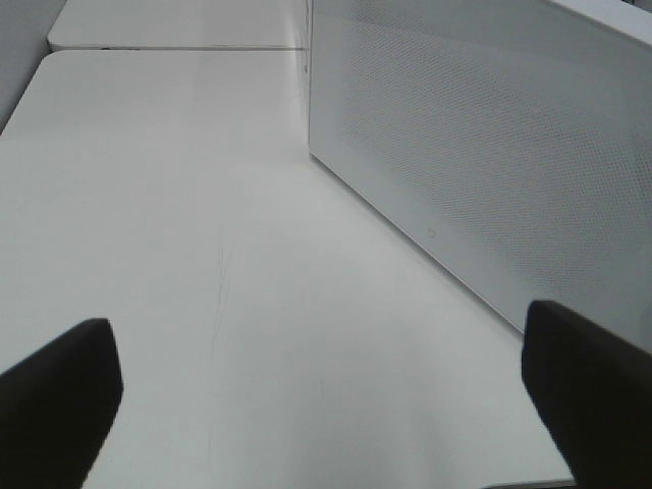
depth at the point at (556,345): 0.107 m
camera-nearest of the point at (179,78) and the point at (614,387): the point at (614,387)
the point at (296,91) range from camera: 0.651 m
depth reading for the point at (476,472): 0.345 m
